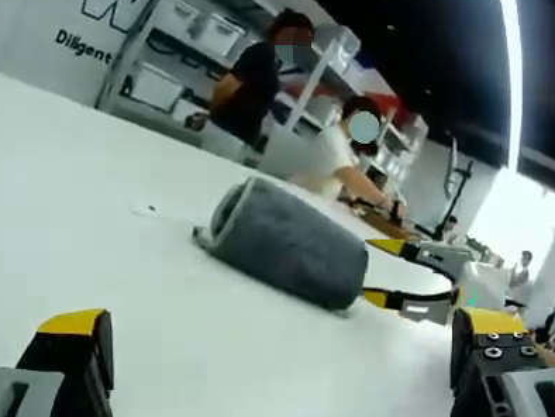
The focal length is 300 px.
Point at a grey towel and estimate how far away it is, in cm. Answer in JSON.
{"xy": [266, 233], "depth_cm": 31.8}
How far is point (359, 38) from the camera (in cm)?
357.3
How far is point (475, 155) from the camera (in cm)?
488.5
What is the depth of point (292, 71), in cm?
316.3
